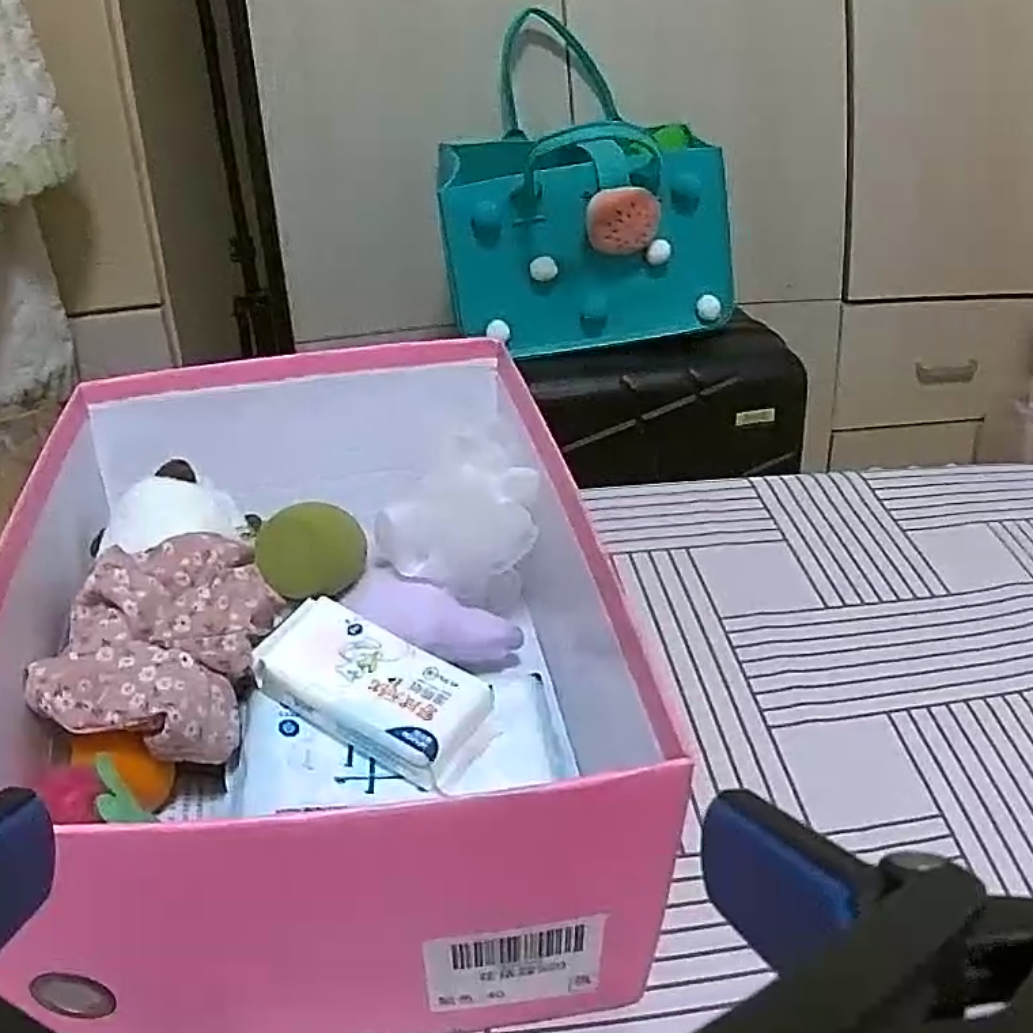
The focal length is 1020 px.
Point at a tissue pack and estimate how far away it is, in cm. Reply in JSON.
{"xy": [374, 692], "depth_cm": 36.7}
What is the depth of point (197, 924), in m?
0.25
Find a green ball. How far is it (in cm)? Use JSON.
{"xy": [310, 547], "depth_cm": 41.7}
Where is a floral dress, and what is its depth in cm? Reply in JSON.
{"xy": [161, 642], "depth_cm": 37.8}
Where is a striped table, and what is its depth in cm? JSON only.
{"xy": [969, 676], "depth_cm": 39.9}
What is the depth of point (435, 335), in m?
1.20
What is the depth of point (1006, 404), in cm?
122.7
